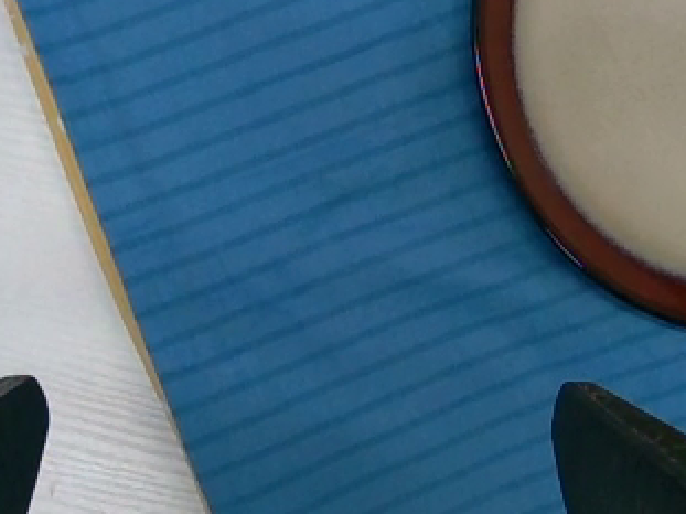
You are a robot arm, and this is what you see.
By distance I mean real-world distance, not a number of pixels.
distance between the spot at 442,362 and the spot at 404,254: 3.9 centimetres
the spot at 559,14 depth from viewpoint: 29.3 centimetres
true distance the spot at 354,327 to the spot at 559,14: 12.6 centimetres
